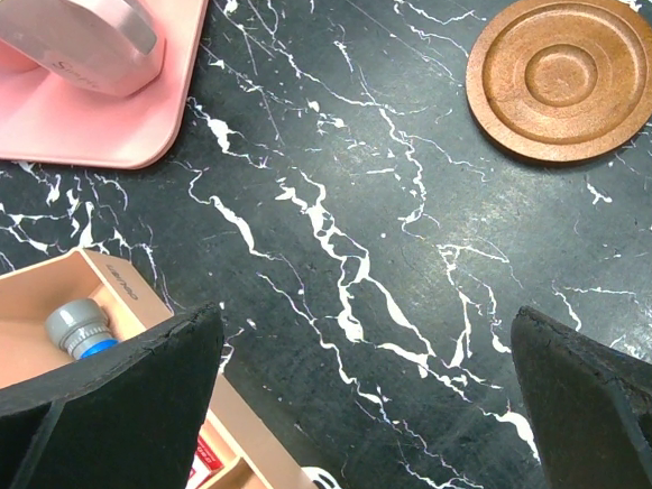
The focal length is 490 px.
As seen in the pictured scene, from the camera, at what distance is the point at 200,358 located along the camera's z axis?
13.3 centimetres

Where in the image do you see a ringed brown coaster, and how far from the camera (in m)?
[566,74], 0.272 m

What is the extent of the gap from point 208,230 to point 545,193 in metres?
0.213

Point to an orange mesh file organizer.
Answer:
(8, 317)

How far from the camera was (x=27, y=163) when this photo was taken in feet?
1.275

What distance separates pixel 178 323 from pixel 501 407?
0.643 feet

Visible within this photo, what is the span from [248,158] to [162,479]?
249 mm

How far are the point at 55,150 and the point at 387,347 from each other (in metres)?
0.288

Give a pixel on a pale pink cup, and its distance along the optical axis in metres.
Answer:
(63,26), 0.282 metres

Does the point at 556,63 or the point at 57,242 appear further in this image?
the point at 57,242

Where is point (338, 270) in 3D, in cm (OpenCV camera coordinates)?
(0.8, 1.6, 29.6)

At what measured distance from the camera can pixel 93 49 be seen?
30.3 cm

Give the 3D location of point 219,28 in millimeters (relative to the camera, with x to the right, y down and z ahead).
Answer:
(-76, -156, 362)

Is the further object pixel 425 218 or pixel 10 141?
pixel 10 141

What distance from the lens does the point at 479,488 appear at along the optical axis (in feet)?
0.810

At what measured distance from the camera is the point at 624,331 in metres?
0.241

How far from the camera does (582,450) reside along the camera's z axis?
9.4cm

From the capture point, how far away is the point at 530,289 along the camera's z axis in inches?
10.23

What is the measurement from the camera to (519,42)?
0.284 meters

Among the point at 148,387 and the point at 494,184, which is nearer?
the point at 148,387

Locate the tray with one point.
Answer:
(74,127)
